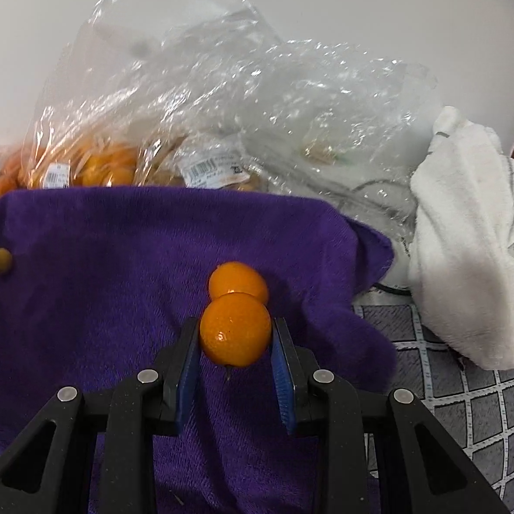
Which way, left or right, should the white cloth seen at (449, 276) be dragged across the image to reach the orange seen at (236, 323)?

left

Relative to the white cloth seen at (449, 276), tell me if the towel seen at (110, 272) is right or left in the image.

left

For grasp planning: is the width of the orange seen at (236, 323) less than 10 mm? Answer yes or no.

no

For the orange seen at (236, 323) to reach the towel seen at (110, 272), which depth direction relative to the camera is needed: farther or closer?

farther

